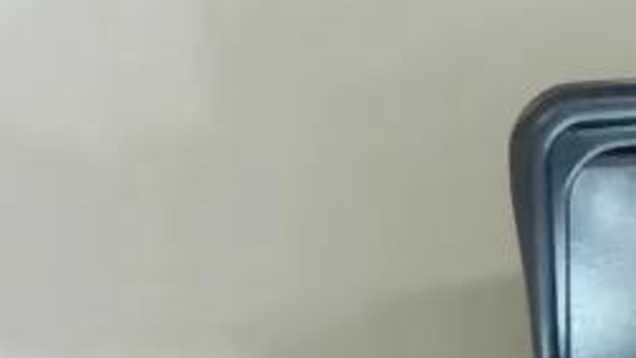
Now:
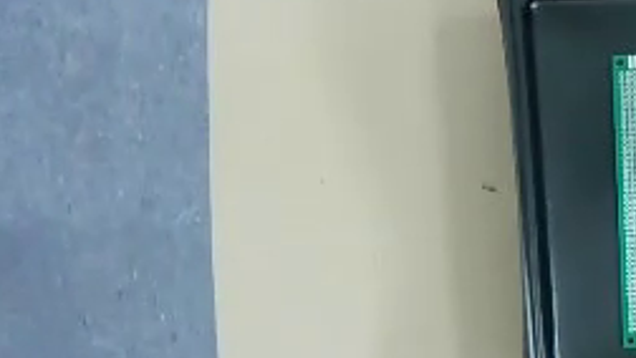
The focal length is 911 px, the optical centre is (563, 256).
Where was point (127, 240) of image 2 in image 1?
out of view
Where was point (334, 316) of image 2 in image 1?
out of view
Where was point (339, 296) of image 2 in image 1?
out of view
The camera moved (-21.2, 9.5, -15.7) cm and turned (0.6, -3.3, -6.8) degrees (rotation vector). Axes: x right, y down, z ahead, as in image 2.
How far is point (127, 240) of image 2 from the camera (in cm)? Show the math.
Same point in image 1: out of view, so can't triangulate
Depth by eye ≈ 119.4 cm
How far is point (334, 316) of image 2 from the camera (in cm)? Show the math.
Same point in image 1: out of view, so can't triangulate
Depth by eye ≈ 36.2 cm
